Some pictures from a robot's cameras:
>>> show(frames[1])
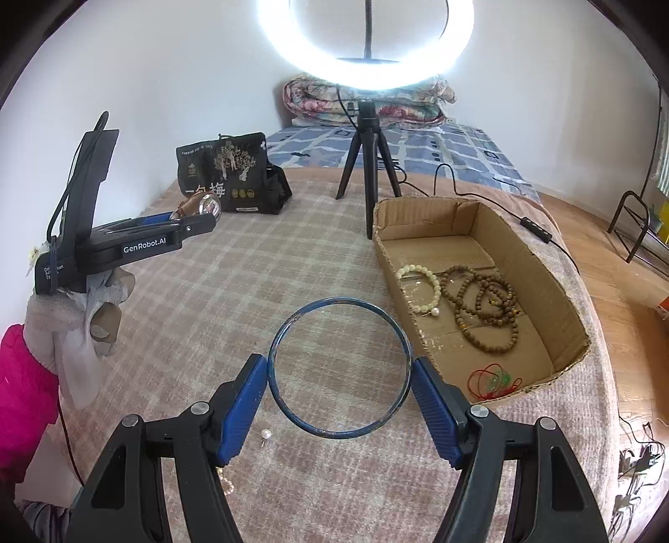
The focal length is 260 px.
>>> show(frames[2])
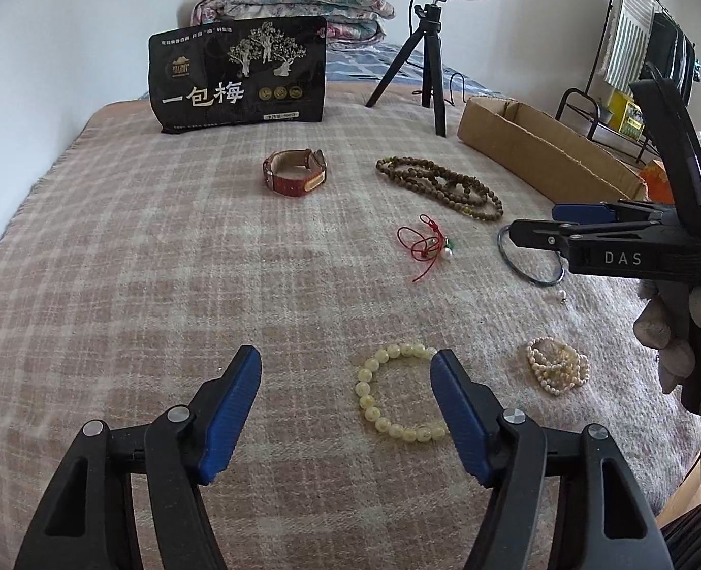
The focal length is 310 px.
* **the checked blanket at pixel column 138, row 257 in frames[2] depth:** 19.6 cm
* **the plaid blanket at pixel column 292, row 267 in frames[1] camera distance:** 32.7 cm
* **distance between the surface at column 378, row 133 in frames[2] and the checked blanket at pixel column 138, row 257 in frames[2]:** 30.8 cm
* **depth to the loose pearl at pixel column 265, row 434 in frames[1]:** 18.6 cm
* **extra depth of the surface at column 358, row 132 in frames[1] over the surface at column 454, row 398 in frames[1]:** 24.8 cm
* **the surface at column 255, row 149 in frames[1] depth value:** 35.5 cm
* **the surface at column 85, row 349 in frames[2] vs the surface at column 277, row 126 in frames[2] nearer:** The surface at column 85, row 349 in frames[2]
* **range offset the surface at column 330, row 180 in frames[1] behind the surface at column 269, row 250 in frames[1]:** 14.9 cm
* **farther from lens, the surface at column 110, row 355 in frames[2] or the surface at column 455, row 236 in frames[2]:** The surface at column 455, row 236 in frames[2]
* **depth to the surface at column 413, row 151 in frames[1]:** 70.7 cm
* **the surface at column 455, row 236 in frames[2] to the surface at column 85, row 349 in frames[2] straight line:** 28.8 cm
